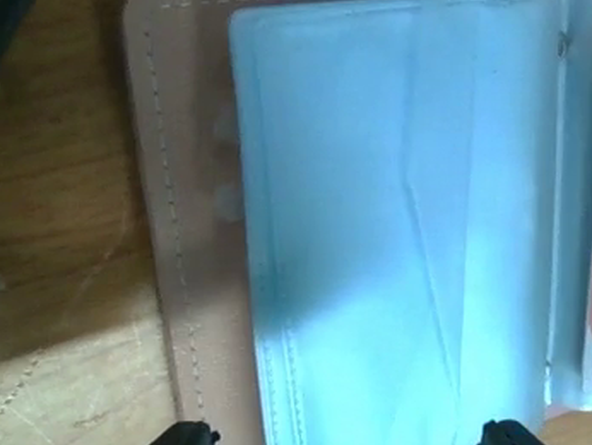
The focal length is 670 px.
How far does the surface at column 586, row 197 sit from the surface at column 440, row 7?
Answer:
5.2 cm
Give an estimate of the distance between the surface at column 450, row 81 and the surface at column 346, row 201.
Answer:
2.8 cm
Judging from the image, how far is the surface at column 402, row 307 from the surface at column 137, row 356?
Answer:
4.9 cm
Which one is closer to the lens, the surface at column 440, row 7 or the surface at column 586, row 197, in this image?
Answer:
The surface at column 440, row 7
